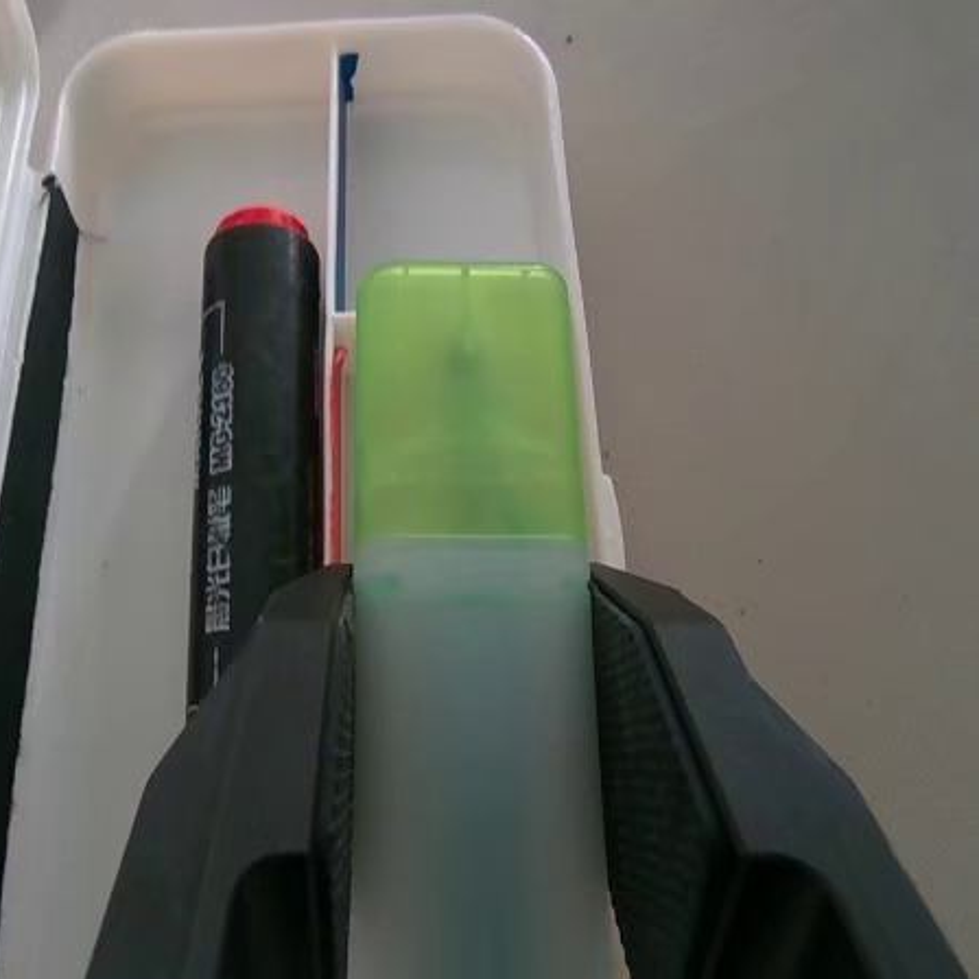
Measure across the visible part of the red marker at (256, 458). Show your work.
Actual size ≈ 1.6 cm
Edges: (200, 456), (322, 461)
Apparent size = sqrt((322 - 200)^2 + (461 - 456)^2) = 122 px
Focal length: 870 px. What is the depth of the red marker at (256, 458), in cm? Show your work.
Distance = focal length * actual size / apparent size = 870 * 1.6 / 122 = 11.4 cm
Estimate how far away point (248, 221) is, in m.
0.125
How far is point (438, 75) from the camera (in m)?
0.147
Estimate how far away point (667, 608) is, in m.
0.080
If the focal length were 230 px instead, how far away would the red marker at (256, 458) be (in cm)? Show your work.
Distance = focal length * actual size / apparent size = 230 * 1.6 / 122 = 3.0 cm
